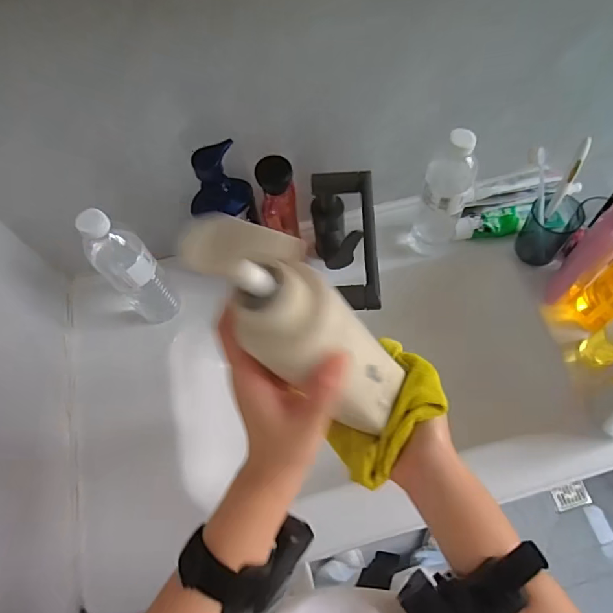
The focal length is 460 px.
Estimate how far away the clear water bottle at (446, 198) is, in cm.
62.8
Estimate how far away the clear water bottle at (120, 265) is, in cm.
58.8
